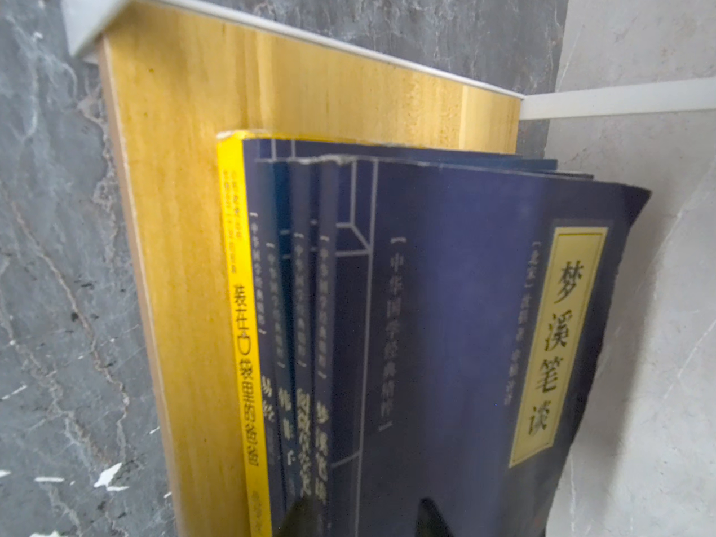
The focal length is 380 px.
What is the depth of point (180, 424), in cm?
11.6
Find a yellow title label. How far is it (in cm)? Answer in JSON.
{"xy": [579, 242], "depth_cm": 13.4}
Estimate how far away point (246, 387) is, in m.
0.120
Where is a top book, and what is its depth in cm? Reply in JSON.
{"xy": [421, 280], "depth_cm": 9.7}
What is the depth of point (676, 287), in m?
0.293
